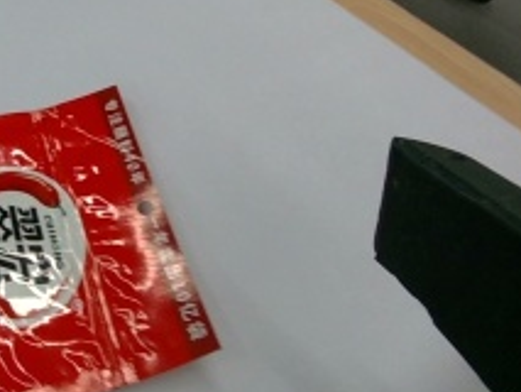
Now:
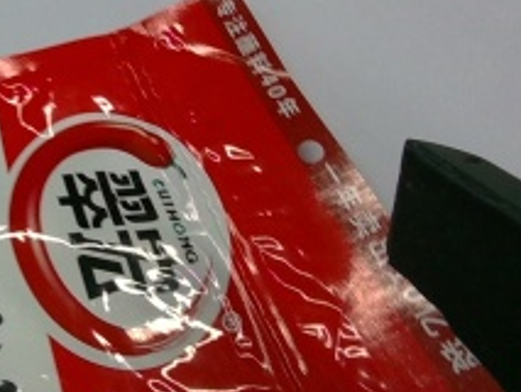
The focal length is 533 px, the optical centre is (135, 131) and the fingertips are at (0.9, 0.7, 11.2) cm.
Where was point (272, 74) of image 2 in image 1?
[132, 154]
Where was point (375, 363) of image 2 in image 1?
[152, 332]
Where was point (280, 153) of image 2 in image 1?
[126, 207]
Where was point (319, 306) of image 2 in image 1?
[128, 299]
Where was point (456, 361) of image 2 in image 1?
[194, 334]
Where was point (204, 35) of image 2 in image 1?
[94, 122]
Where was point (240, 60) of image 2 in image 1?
[114, 142]
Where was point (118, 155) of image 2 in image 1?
[25, 196]
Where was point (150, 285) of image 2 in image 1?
[31, 279]
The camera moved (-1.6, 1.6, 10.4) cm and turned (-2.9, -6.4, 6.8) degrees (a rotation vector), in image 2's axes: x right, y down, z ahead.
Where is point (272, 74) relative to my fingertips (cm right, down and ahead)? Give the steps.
Same point in image 1: (132, 154)
Lens distortion: small
With the camera's turn undone = (132, 154) rotated by (2.9, 6.4, -6.8) degrees = (193, 124)
Disparity in x = 193 - 272 = -79 px
Pixels from centre = 193 - 135 = 58 px
Depth = (focal length × move right - pixels from centre × move ahead) / disparity = (533 × (-1.6) - 58 × 10.4) / (-79) = (-852.8 - 603.2) / (-79) = -1456 / (-79) = 18.4 cm
Right of the camera = (x - centre x) × depth / focal length = (272 - 135) × 18.4 / 533 = 4.7 cm
Down from the camera = (y - centre y) × depth / focal length = (74 - 131) × 18.4 / 533 = -2.0 cm
From the fingertips = (right, down, depth) - fingertips = (4.7, -2.0, 18.4) - (0.9, 0.7, 11.2) = (3.8, -2.7, 7.2) cm
Between the fingers? no
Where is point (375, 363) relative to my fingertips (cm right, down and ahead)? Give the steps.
Same point in image 1: (152, 332)
Lens distortion: small
With the camera's turn undone = (152, 332) rotated by (2.9, 6.4, -6.8) degrees = (233, 297)
Disparity in x = 233 - 375 = -142 px
Pixels from centre = 233 - 135 = 98 px
Depth = (focal length × move right - pixels from centre × move ahead) / disparity = (533 × (-1.6) - 98 × 10.4) / (-142) = (-852.8 - 1019.2) / (-142) = -1872 / (-142) = 13.2 cm
Right of the camera = (x - centre x) × depth / focal length = (375 - 135) × 13.2 / 533 = 5.9 cm
Down from the camera = (y - centre y) × depth / focal length = (363 - 131) × 13.2 / 533 = 5.7 cm
From the fingertips = (right, down, depth) - fingertips = (5.9, 5.7, 13.2) - (0.9, 0.7, 11.2) = (5.0, 5.0, 2.0) cm
Between the fingers? no
